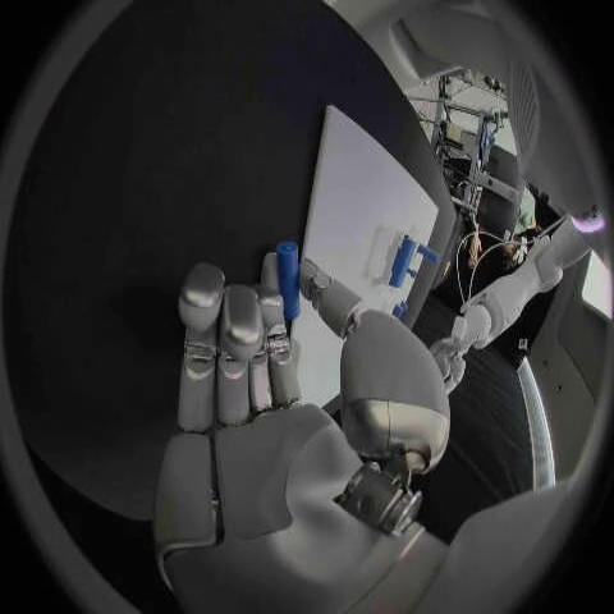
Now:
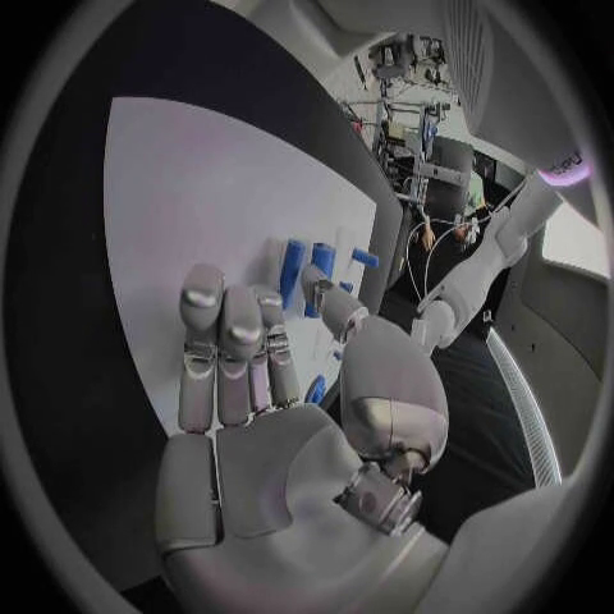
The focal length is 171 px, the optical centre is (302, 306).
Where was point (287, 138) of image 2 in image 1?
[396, 158]
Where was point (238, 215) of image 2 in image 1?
[368, 205]
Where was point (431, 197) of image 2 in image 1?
[483, 208]
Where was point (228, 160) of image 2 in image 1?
[370, 168]
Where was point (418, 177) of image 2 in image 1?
[473, 184]
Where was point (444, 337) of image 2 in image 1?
[480, 338]
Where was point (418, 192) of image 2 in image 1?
[472, 199]
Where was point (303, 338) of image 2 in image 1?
[376, 305]
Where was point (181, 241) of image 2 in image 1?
[341, 212]
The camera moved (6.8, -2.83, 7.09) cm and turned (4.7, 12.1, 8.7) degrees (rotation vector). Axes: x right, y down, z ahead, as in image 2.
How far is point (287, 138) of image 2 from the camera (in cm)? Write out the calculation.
Same point in image 1: (396, 158)
Lens distortion: too large to triangulate
Depth ≈ 12.0 cm
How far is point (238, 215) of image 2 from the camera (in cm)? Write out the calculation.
Same point in image 1: (368, 205)
Lens distortion: too large to triangulate
Depth ≈ 11.2 cm
